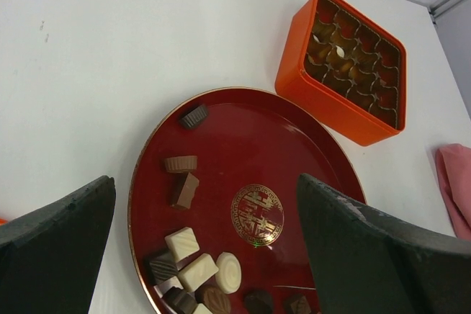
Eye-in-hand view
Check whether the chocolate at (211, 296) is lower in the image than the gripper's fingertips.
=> yes
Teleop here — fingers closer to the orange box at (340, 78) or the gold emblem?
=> the gold emblem
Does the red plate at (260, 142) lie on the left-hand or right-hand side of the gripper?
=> right
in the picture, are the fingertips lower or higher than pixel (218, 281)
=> higher
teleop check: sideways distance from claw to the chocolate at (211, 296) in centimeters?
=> 0.4cm right
